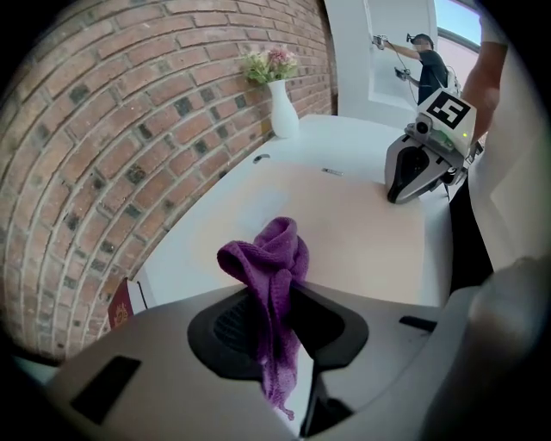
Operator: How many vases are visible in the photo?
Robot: There is one vase.
Operator: distance from camera to the point at [353, 232]?
Robot: 151 mm
Operator: What's the as-the-crow-flies distance from the point at [353, 232] to point [326, 124]?
Robot: 555 mm
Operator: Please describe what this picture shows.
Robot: A gripper holds a piece of purple fabric over a white table beside a brick wall, with a vase of flowers, a second gripper bearing a black-and-white marker, and a person in a cap in the background.
Operator: What's the distance to point [341, 307] from the camera position?
Robot: 63 mm
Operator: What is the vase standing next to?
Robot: The vase is standing next to the brick wall.
Operator: Please report the distance between the lens and point [184, 192].
Robot: 332 mm
